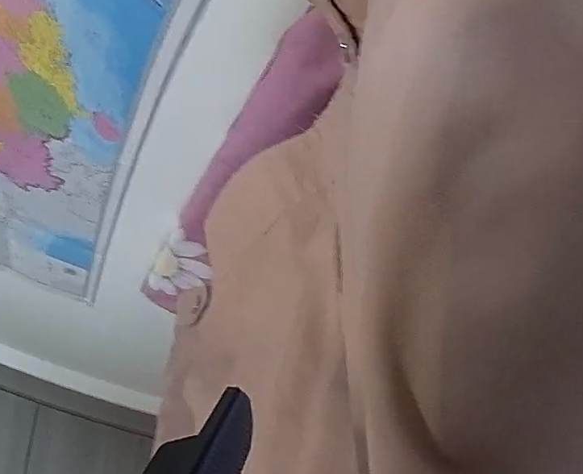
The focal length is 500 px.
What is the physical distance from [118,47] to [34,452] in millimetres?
1333

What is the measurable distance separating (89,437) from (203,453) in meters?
1.490

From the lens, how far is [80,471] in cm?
126.4

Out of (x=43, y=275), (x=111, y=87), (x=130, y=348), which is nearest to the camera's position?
(x=111, y=87)

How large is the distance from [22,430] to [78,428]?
184mm

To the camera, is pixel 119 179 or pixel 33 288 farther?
pixel 33 288

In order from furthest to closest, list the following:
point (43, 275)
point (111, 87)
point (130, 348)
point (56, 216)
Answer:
point (130, 348), point (43, 275), point (56, 216), point (111, 87)

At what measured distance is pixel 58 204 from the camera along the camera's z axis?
0.565 m

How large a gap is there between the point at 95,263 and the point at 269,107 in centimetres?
45.3

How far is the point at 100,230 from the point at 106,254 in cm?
6.2

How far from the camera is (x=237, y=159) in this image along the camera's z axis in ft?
1.338

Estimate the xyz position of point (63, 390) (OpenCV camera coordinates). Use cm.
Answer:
(-71.6, 45.1, 134.9)

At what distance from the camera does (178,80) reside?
370 millimetres

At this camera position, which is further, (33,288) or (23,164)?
(33,288)

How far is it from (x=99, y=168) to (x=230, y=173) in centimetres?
16.3

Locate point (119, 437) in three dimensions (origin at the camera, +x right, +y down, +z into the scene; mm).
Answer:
(-550, 600, 1372)

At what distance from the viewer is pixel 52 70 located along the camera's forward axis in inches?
14.79

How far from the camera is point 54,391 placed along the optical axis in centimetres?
133.2

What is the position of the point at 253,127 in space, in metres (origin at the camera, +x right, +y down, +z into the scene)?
(-0.031, -0.084, 0.376)

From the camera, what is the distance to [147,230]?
582 mm

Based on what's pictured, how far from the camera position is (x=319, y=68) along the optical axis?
1.017 ft

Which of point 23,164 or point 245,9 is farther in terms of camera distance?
point 23,164

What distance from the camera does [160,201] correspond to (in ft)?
1.724
